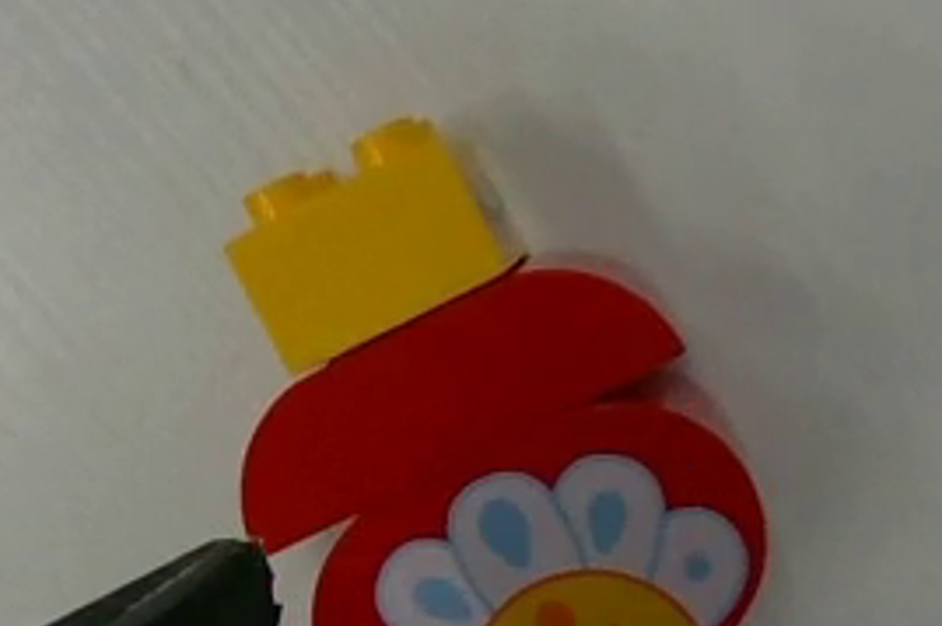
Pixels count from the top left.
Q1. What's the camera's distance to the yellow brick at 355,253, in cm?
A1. I'd estimate 17.5 cm.

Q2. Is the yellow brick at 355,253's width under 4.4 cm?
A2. yes

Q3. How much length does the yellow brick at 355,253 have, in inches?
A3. 1.3 in end to end.

